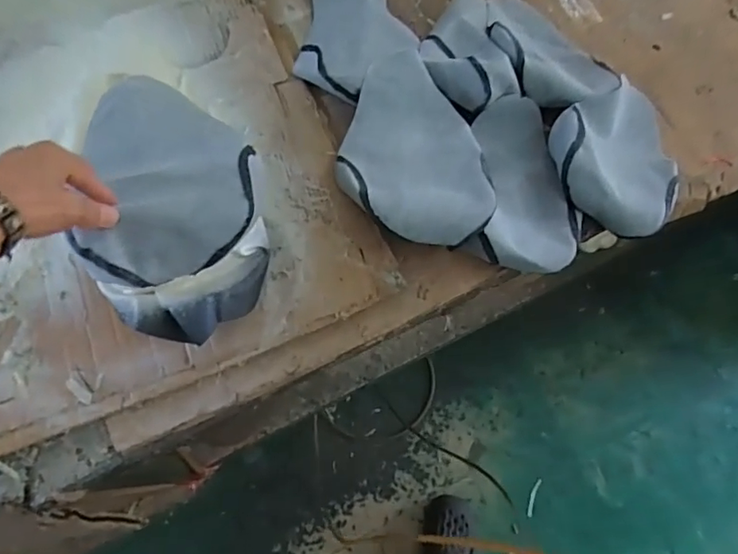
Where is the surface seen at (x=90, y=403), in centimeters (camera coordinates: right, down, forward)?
(-33.6, 15.3, 65.2)

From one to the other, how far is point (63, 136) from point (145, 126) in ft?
0.676

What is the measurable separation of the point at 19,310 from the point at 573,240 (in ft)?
2.427

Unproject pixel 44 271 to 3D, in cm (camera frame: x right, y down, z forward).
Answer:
(-41.7, -0.8, 69.6)

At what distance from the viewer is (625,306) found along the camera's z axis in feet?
5.167

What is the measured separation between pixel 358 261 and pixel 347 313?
0.229 ft

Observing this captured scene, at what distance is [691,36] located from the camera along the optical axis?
993mm

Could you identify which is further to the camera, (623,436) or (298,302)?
(623,436)

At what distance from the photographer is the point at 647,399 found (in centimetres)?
146.5

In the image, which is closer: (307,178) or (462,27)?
(307,178)

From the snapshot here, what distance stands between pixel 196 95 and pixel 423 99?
0.331m

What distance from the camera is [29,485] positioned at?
0.661m

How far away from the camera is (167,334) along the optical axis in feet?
1.984

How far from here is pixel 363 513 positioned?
132.4 cm

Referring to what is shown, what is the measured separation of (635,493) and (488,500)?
369 mm

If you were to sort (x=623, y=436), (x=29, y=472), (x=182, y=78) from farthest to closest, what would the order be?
1. (x=623, y=436)
2. (x=182, y=78)
3. (x=29, y=472)

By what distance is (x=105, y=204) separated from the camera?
50.5cm

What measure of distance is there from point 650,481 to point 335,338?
1.093 metres

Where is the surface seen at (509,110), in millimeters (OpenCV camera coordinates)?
(216, -256, 832)

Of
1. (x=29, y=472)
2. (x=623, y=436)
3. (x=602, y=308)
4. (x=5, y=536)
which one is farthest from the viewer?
(x=602, y=308)

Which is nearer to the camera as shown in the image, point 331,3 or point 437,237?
point 437,237

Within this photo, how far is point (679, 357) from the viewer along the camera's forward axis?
154.0 centimetres

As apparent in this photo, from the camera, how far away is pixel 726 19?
1.026 m
